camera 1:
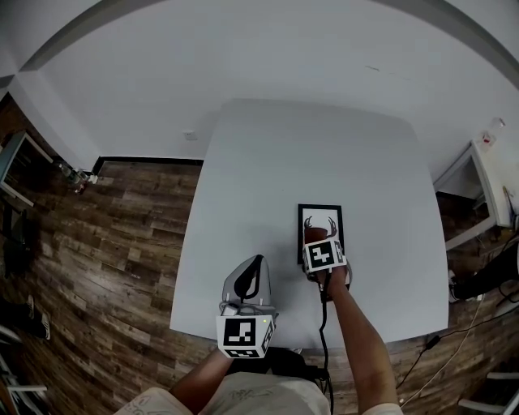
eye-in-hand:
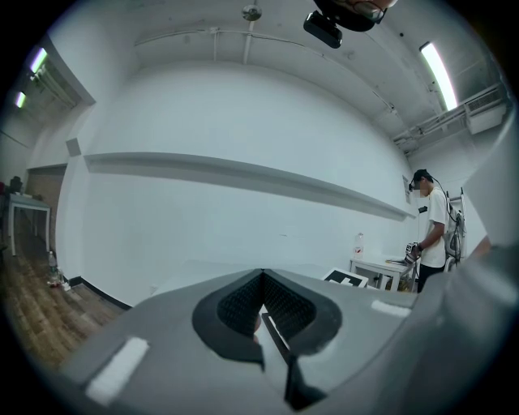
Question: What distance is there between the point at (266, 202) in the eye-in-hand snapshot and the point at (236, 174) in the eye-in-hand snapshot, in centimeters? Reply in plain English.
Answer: Straight line: 33.3 centimeters.

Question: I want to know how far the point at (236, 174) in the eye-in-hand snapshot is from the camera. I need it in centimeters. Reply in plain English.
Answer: Depth: 95.0 centimeters.

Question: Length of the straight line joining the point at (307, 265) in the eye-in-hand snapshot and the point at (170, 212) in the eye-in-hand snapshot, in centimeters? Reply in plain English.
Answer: Approximately 117.3 centimeters.

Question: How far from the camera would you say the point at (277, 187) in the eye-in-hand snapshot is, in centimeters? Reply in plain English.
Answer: I'd estimate 101.3 centimeters.

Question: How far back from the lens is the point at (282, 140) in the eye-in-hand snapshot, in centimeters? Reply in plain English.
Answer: Approximately 91.1 centimeters.

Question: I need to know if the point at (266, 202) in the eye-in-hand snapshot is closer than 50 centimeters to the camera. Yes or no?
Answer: No.

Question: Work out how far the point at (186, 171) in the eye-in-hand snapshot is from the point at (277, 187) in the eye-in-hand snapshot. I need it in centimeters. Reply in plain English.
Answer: 76.2 centimeters or so.

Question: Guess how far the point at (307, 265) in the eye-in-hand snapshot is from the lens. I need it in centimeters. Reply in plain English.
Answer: Roughly 94.1 centimeters.

